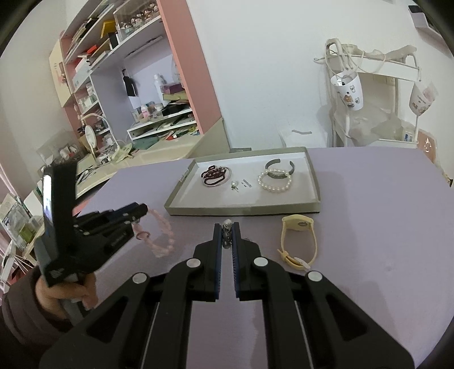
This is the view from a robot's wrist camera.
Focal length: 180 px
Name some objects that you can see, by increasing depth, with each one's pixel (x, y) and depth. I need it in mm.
yellow wristband: [298, 222]; 229 mm
pearl bracelet: [277, 189]; 325 mm
white cup: [349, 88]; 346 mm
white rectangular tray: [242, 195]; 348 mm
white bottle: [159, 81]; 784 mm
white metal rack: [131, 132]; 903 mm

